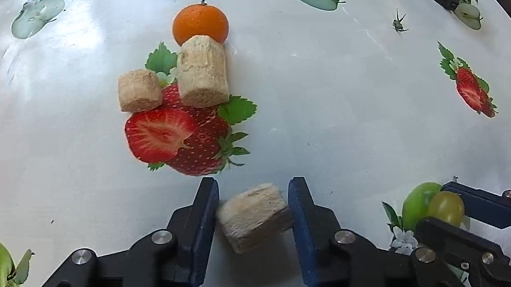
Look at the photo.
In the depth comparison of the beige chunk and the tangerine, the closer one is the beige chunk.
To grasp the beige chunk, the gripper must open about 29 mm.
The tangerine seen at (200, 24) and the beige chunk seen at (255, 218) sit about 111 mm from each other.
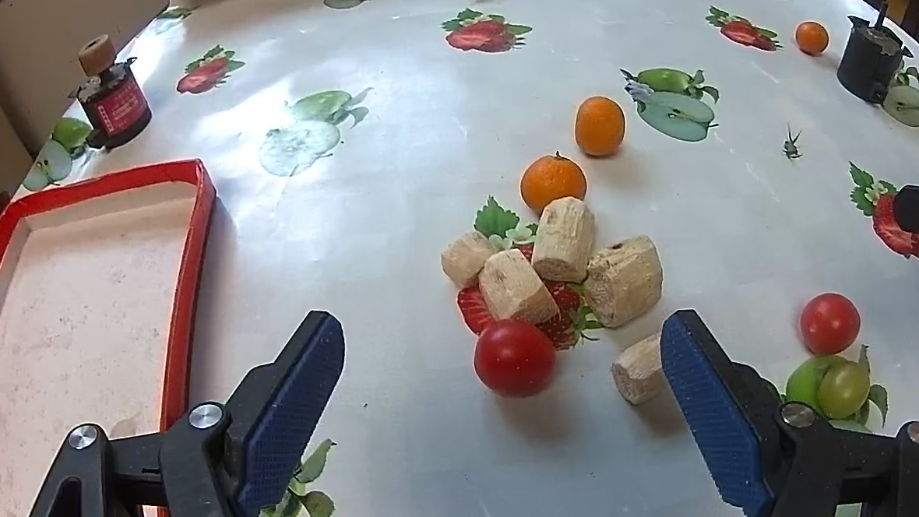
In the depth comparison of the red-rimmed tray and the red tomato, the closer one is the red tomato.
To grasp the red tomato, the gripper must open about 33 mm.
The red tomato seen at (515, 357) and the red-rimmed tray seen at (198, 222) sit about 186 mm from each other.
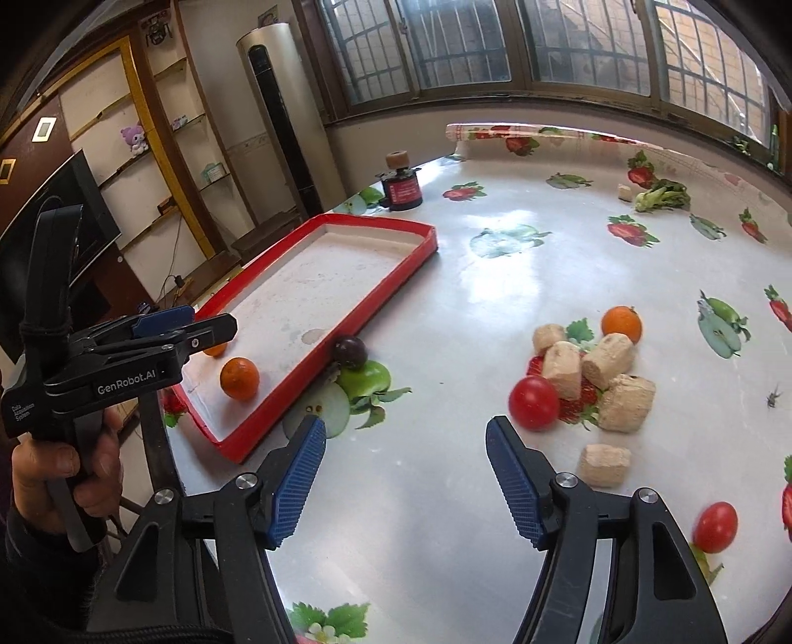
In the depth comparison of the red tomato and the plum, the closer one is the red tomato.
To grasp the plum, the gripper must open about 28 mm.
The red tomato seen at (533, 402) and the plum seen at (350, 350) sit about 133 mm from each other.
